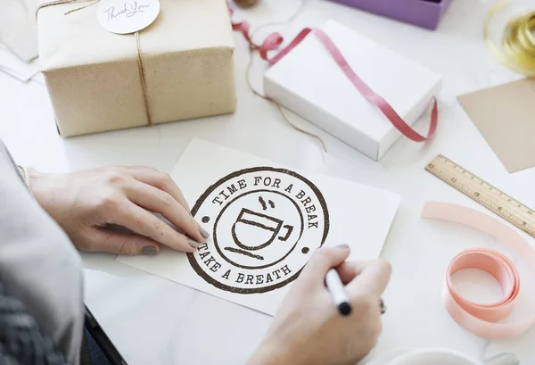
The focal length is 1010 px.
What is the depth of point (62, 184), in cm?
90.1
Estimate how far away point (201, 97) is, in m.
0.978
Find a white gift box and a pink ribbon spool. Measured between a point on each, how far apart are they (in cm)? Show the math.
White gift box: at (341, 97), depth ≈ 96.5 cm
Pink ribbon spool: at (492, 269), depth ≈ 86.1 cm
Difference in the image plane ≈ 19.8 cm
Depth difference = 96.5 − 86.1 = 10.4 cm
Distance = √(difference in the image plane² + depth difference²) = √(19.8² + 10.4²) = 22.4 cm
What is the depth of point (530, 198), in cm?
91.4
